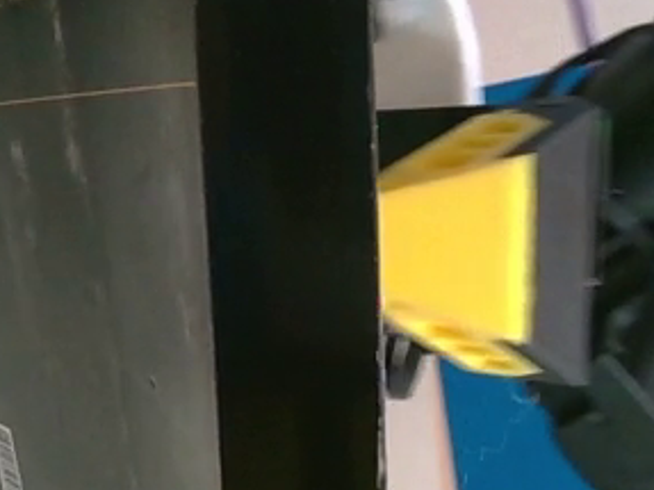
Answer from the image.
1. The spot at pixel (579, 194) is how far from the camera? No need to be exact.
about 7 in
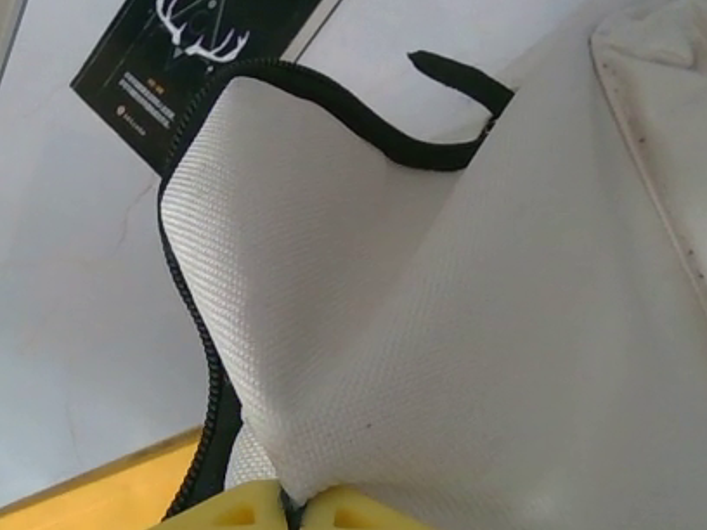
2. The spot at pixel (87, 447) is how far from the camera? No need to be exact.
about 17 in
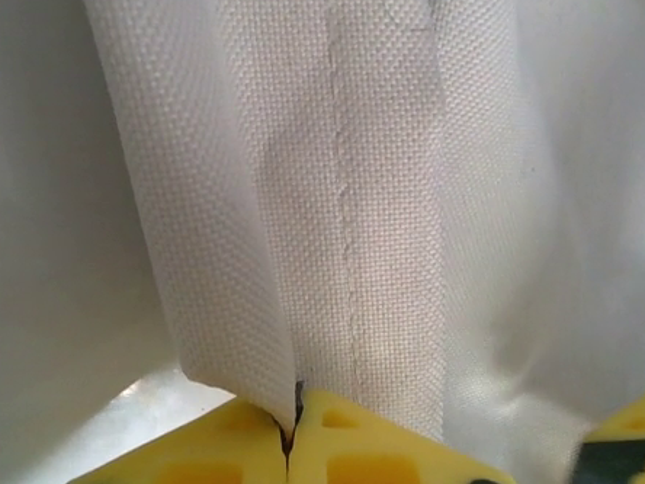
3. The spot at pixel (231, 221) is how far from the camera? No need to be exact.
about 3 in
